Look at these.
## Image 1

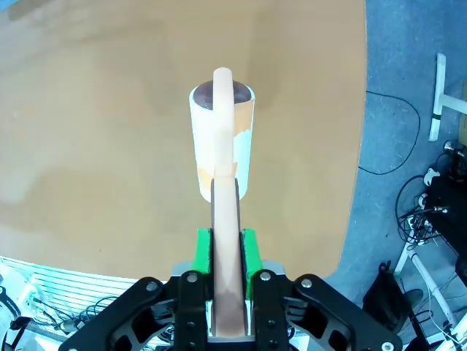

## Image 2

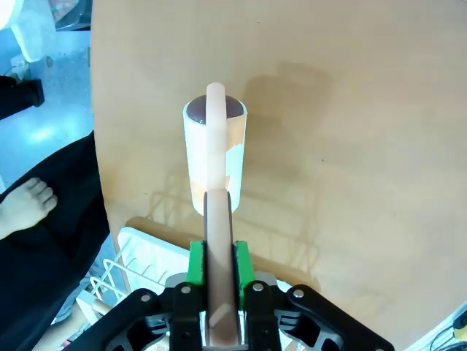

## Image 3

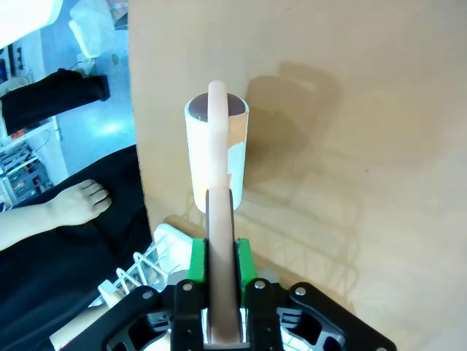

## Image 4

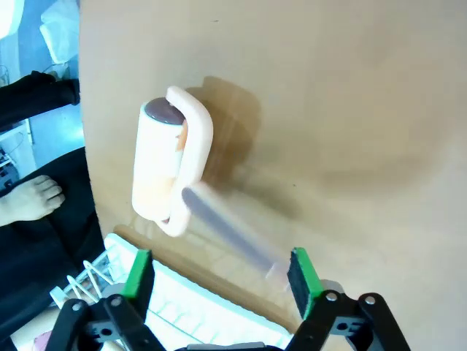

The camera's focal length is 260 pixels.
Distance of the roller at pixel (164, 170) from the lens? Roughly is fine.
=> 0.2 m
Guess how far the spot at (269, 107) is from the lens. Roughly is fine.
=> 0.2 m
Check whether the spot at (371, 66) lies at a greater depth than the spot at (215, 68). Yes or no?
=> no
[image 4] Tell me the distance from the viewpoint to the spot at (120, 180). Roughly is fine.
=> 0.3 m
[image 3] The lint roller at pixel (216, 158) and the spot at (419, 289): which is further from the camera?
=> the spot at (419, 289)
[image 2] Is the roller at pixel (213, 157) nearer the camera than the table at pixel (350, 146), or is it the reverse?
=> the roller
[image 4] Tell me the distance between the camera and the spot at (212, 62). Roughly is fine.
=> 0.2 m
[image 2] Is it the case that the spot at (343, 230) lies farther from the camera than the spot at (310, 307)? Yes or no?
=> yes
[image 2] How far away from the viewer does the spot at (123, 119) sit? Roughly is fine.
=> 0.3 m
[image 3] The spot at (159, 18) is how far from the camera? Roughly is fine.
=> 0.2 m
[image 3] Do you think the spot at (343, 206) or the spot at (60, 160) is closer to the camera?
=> the spot at (343, 206)
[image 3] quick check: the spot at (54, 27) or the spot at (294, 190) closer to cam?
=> the spot at (294, 190)
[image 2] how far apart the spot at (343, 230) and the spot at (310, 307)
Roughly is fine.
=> 0.2 m
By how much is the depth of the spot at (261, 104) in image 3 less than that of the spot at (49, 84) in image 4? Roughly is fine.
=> 1.2 m
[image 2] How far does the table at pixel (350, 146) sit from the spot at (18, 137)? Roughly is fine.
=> 2.6 m
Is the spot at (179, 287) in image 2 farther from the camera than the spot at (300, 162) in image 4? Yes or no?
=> no
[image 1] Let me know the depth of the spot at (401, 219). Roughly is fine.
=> 1.8 m
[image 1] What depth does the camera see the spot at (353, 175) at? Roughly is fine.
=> 0.4 m
